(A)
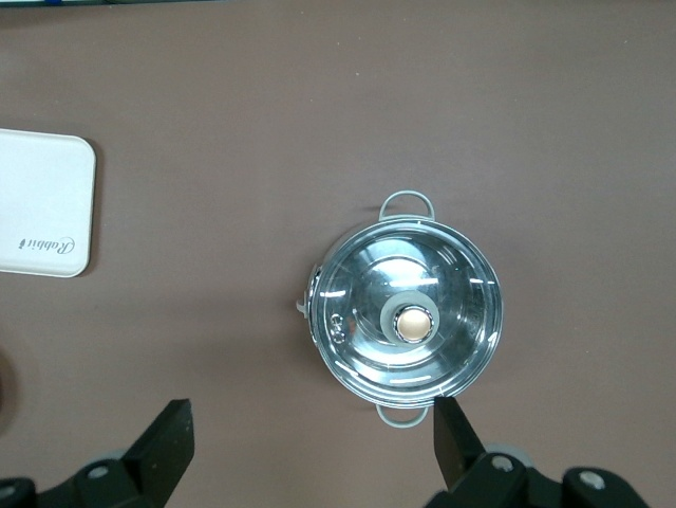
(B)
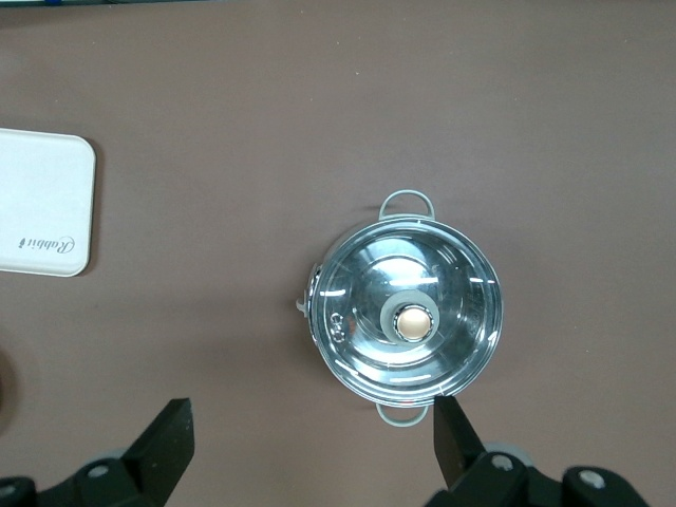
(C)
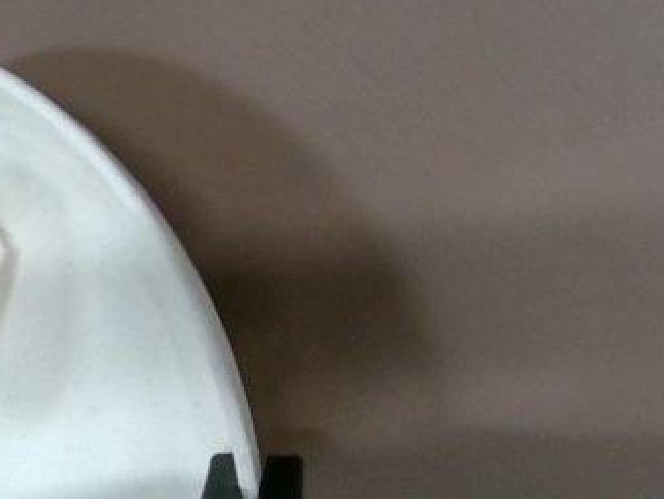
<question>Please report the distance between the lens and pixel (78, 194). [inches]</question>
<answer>7.3 in</answer>
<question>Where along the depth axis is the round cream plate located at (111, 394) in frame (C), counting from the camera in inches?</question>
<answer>7.5 in</answer>
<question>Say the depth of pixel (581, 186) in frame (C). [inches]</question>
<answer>6.0 in</answer>
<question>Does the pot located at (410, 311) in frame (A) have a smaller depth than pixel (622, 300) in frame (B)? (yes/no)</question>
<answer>Yes</answer>
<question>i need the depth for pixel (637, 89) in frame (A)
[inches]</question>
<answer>24.8 in</answer>
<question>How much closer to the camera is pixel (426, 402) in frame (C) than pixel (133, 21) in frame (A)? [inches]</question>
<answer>18.0 in</answer>
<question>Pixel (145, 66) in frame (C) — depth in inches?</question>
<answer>7.2 in</answer>
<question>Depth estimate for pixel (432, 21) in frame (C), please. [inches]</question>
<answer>6.3 in</answer>
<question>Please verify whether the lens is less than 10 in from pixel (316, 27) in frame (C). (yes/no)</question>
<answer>Yes</answer>
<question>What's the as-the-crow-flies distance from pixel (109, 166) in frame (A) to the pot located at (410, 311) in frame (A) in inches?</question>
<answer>20.4 in</answer>
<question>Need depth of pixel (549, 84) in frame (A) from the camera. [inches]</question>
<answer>24.8 in</answer>
